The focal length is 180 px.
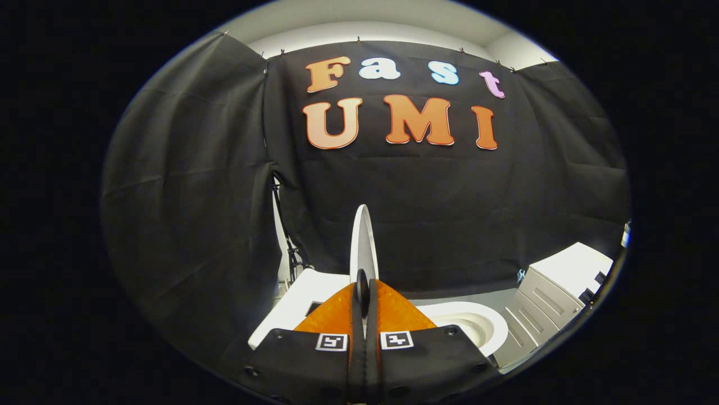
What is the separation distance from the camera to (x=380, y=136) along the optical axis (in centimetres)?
98.7

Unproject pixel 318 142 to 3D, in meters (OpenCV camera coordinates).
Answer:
(-0.288, -0.451, 1.035)

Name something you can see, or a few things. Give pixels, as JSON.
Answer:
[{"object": "white toilet lid", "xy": [363, 242]}, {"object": "white cabinet", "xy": [553, 287]}]

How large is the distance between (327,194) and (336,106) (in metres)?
0.662

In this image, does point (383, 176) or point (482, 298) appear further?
point (482, 298)

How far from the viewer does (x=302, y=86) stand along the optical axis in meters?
0.910

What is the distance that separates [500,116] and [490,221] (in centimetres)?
88.2

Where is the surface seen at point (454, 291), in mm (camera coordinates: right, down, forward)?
(836, 906, 1347)

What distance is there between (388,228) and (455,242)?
20.10 inches

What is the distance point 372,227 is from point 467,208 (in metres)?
0.661

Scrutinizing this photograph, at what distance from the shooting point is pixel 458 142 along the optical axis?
94.0 cm

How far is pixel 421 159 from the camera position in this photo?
1.007 meters

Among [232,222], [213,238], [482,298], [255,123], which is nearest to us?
[213,238]

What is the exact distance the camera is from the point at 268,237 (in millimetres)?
1048

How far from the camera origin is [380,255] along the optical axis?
50.30 inches

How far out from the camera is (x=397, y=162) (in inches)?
40.63

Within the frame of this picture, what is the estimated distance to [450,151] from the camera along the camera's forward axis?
965mm

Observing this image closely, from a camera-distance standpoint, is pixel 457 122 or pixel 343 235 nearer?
pixel 457 122
